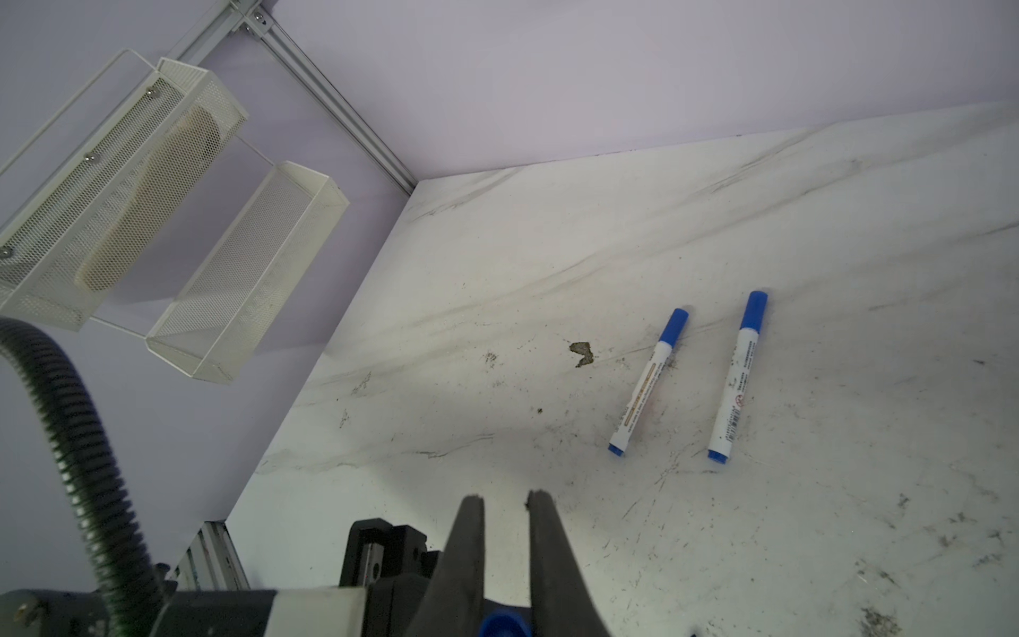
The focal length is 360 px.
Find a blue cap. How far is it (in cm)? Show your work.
Position in the image: (759, 299)
Opposite edges: (750, 328), (759, 290)
Size in the image = √((759 − 750)² + (328 − 290)²) = 39 px
Real size ≈ 3.3 cm
Distance from the camera = focal length × real size ÷ size in the image = 360 × 3.3 ÷ 39 = 30.5 cm
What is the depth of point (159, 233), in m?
0.53
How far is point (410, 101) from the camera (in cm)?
60.6
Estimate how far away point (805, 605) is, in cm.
21.9
